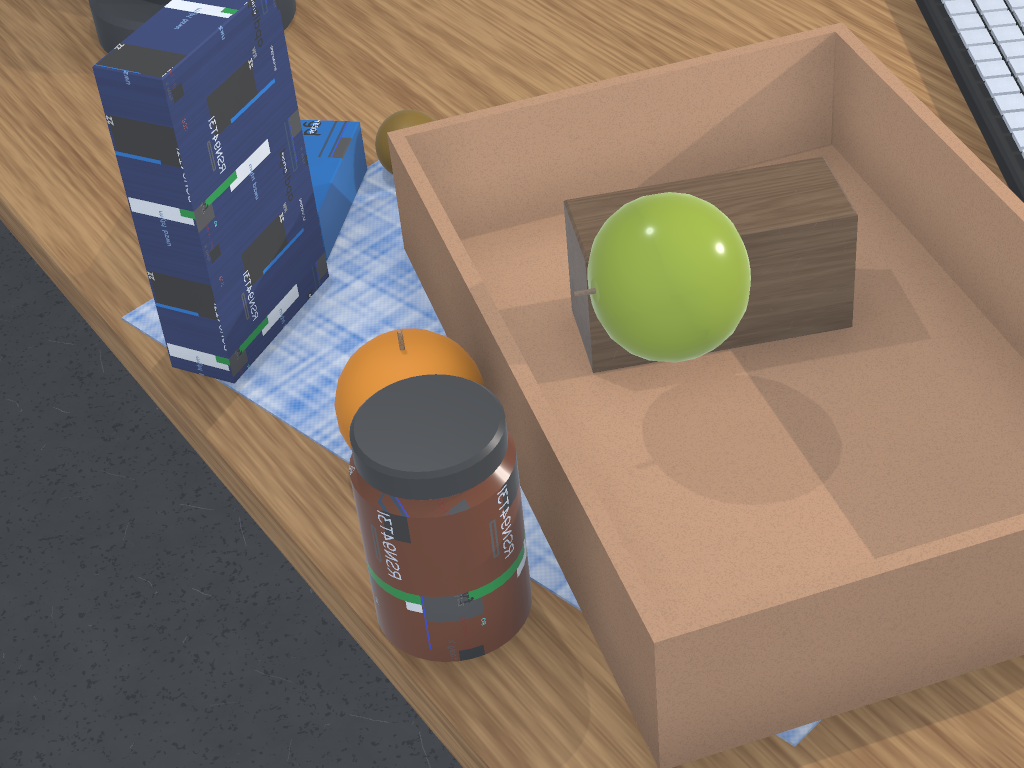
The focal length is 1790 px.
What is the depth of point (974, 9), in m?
1.097
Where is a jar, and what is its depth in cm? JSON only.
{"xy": [441, 517], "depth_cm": 69.0}
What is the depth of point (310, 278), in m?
0.947
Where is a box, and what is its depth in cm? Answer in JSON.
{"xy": [215, 177], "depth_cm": 84.4}
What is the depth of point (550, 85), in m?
1.103
